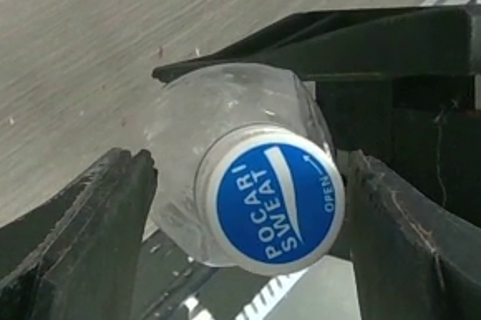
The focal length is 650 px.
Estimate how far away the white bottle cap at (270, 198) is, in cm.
13.5
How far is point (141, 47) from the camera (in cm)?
48.8
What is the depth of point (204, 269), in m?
0.515
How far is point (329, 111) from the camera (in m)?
0.282
